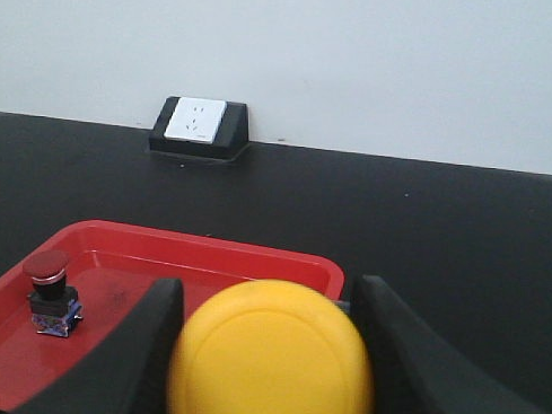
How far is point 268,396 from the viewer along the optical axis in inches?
3.80

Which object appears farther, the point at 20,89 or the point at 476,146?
the point at 20,89

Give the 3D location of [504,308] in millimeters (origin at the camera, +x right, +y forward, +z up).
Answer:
(228, 571, -101)

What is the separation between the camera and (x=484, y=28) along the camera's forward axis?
2.532 feet

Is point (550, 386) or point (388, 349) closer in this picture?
point (388, 349)

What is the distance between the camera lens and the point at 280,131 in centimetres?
94.4

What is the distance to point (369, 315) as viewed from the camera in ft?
0.335

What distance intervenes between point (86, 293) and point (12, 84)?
0.665m

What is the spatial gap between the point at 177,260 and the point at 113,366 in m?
0.557

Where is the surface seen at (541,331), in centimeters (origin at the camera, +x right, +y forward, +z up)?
(25.1, 54.3, -11.7)

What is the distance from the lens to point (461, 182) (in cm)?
82.0

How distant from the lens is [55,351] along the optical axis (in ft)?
1.692

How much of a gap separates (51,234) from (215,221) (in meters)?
0.205

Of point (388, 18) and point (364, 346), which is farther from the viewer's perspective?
point (388, 18)

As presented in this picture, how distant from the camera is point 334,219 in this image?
0.729m

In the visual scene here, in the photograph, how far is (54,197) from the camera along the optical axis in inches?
30.96

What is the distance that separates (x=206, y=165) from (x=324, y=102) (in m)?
0.216
